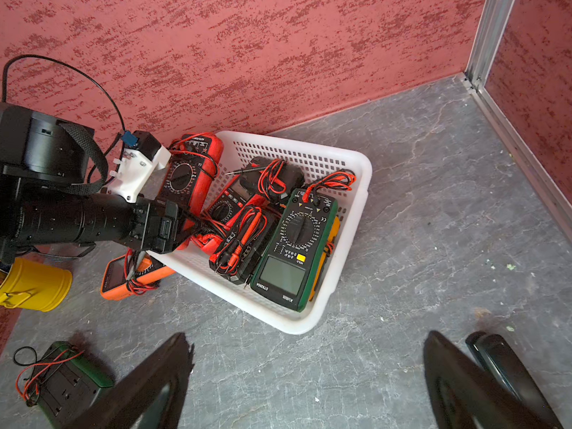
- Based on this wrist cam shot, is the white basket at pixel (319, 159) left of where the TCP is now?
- Nope
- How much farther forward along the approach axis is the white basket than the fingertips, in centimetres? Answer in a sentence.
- Moving straight along its axis, the tool tip reaches the level of the white basket after 34.8cm.
